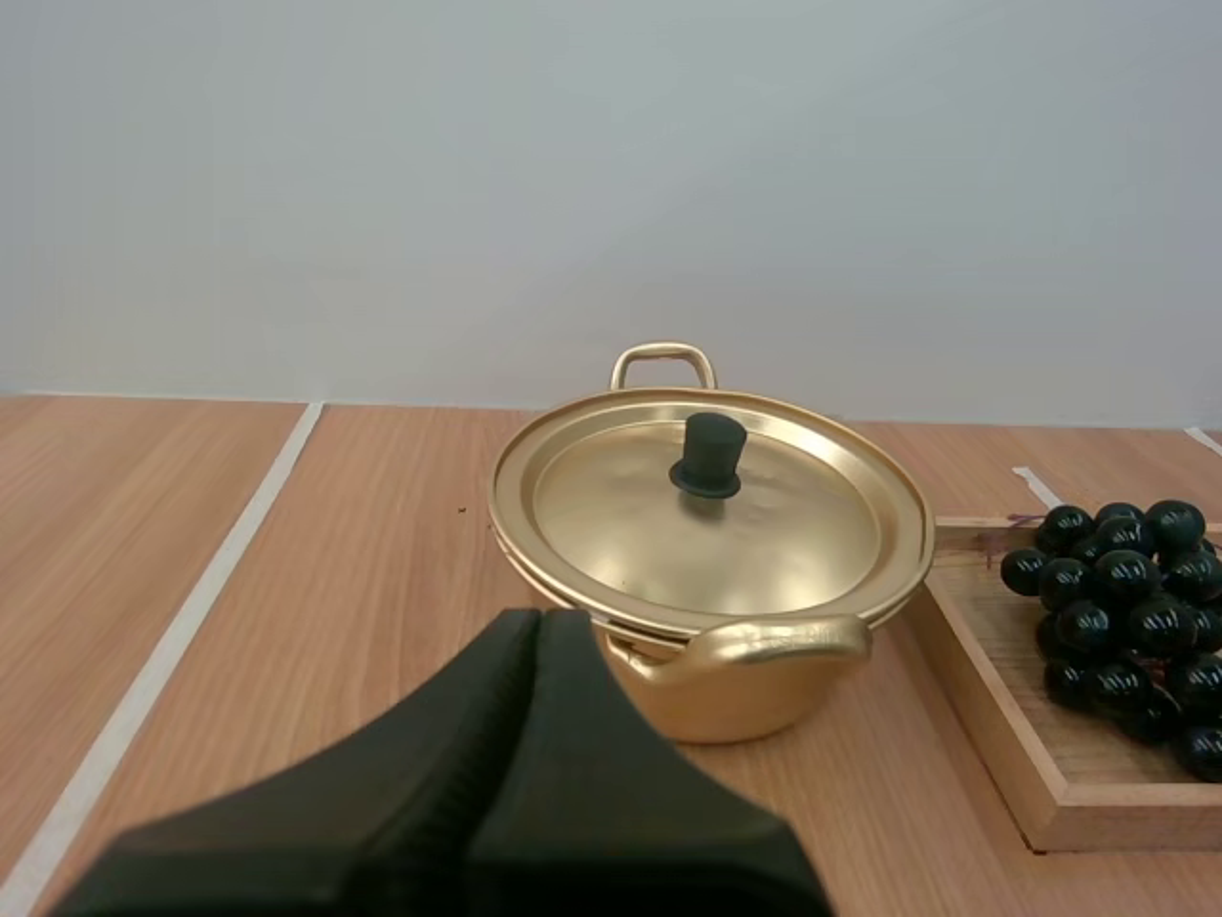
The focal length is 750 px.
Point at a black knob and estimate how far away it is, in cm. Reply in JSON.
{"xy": [715, 438], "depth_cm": 27.0}
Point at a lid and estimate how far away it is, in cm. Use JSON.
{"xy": [680, 511], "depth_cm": 26.7}
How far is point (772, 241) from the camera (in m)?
0.44
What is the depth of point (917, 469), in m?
0.46
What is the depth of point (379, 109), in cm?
38.9
